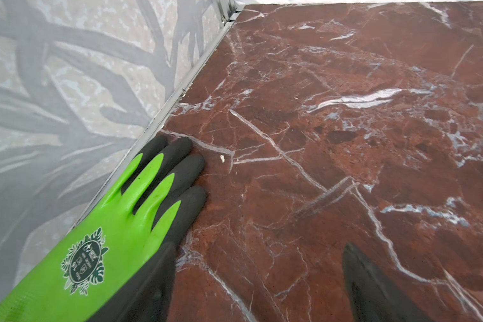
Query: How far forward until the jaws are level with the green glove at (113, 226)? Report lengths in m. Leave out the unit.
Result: 0.068
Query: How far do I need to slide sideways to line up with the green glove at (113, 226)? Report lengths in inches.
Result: 4.9 to the left
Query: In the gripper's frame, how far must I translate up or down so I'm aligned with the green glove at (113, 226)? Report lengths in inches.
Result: 2.4 down
